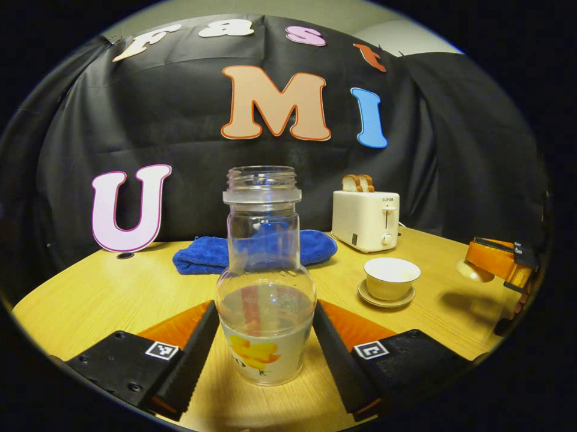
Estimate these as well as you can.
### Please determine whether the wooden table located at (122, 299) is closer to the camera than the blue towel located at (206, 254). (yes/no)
yes

